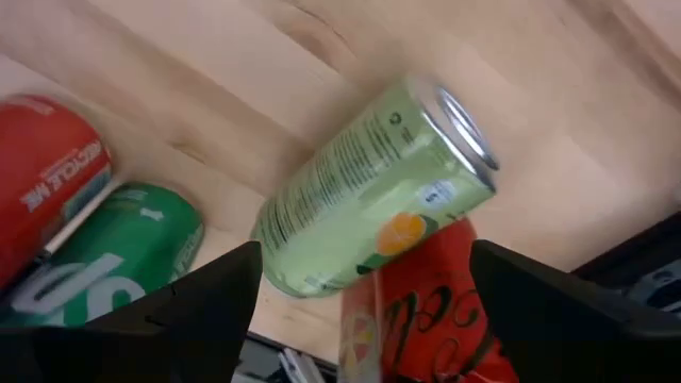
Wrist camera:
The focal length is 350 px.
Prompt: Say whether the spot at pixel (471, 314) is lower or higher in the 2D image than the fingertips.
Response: Lower

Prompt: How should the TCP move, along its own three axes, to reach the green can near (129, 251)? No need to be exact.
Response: Left: 12 centimetres; down: 3 centimetres; forward: 6 centimetres

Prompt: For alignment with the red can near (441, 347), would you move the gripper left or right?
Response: Right

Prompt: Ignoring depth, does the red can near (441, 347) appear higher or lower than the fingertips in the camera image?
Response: Lower

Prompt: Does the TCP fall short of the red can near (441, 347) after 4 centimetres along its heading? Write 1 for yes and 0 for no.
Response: 0

